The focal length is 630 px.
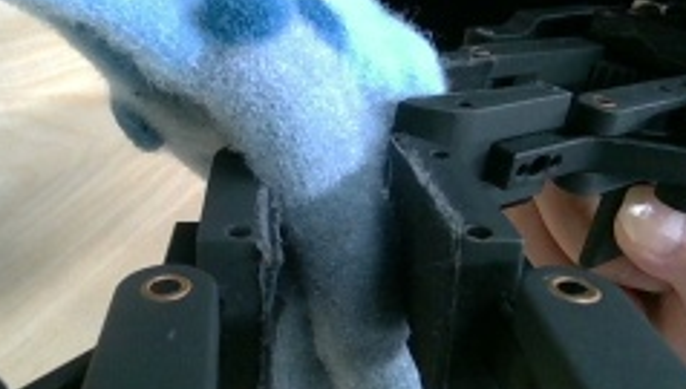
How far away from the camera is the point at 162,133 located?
110 mm

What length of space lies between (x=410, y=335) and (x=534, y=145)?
1.58 inches

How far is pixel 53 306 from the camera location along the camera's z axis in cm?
20.9

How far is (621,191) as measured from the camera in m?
0.157

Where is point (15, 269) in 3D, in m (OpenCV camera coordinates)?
(-0.111, 0.026, 0.203)

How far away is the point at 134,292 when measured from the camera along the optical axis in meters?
0.067

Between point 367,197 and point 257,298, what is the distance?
0.028 metres

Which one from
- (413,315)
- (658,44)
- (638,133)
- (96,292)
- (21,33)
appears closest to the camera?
(413,315)

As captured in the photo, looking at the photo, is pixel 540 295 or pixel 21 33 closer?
pixel 540 295

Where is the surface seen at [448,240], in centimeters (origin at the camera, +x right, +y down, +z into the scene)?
(1.2, 0.5, 7.6)

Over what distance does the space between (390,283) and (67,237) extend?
6.70 inches

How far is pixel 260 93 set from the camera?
90 mm

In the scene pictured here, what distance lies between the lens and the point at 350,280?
95 mm

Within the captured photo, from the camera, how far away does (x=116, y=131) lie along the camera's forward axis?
0.273 m

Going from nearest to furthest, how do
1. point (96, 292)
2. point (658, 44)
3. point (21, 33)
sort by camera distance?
point (658, 44) < point (96, 292) < point (21, 33)

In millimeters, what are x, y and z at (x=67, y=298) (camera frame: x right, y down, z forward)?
(-98, 37, 215)

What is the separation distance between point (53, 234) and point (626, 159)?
187mm

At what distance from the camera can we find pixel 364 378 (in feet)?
0.321

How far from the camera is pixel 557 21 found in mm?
196

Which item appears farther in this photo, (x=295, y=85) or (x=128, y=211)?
(x=128, y=211)

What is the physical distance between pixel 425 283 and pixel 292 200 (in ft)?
0.074

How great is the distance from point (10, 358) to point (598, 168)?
17.5cm

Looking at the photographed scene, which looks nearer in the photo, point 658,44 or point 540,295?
point 540,295
